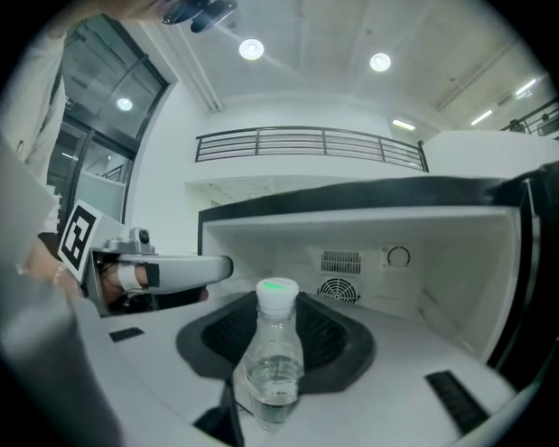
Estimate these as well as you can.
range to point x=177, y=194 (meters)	2.58
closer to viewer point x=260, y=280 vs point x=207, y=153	point x=260, y=280
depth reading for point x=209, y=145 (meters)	2.96
